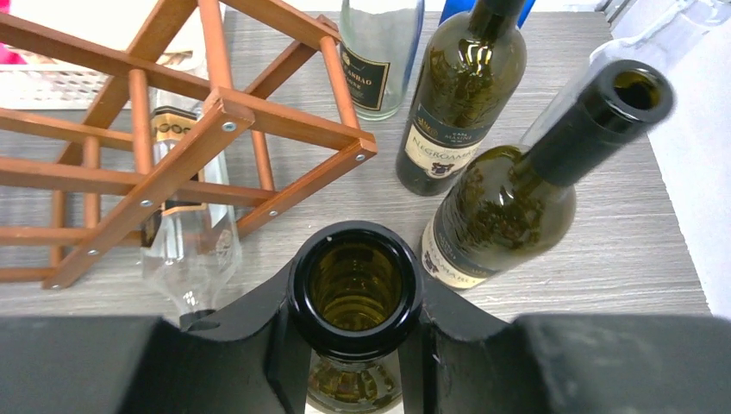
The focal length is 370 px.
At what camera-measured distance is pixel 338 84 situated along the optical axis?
0.289 metres

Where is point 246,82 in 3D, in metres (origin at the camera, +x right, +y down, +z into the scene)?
(-0.147, -0.167, 0.480)

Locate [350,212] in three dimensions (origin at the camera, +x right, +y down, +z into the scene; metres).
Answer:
(-0.012, 0.001, 0.425)

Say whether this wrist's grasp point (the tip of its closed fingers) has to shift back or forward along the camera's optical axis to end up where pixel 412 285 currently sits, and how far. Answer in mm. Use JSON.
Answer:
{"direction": "back", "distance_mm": 48}

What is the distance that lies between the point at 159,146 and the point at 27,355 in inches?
13.27

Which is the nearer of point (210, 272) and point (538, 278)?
point (210, 272)

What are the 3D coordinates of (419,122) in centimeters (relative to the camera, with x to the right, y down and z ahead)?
(5.0, -7.6, 32.1)

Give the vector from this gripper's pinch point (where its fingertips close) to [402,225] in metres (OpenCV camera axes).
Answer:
(0.049, -0.002, 0.273)

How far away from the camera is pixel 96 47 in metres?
0.266

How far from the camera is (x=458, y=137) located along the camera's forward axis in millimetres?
309

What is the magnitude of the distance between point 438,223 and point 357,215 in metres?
0.154

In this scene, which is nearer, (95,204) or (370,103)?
(95,204)

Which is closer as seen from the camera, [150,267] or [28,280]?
[150,267]

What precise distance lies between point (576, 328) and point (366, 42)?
0.362 m

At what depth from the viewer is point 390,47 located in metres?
0.355

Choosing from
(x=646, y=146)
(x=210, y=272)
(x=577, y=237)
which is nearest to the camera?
(x=210, y=272)

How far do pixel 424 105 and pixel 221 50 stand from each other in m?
0.158

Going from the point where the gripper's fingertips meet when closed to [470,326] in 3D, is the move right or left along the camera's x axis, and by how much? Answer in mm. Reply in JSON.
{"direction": "right", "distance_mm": 24}

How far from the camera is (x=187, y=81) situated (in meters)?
0.312

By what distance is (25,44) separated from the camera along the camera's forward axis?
0.246 meters

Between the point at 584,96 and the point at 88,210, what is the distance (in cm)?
37.1

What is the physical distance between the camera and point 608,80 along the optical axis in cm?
13.8

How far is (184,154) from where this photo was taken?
21.9cm

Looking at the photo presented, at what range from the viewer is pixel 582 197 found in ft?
1.457

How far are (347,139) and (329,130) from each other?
2.0cm

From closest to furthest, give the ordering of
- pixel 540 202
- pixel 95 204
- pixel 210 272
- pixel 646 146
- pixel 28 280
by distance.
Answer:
pixel 540 202
pixel 210 272
pixel 95 204
pixel 28 280
pixel 646 146

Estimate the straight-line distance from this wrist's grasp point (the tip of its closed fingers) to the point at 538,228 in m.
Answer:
0.118
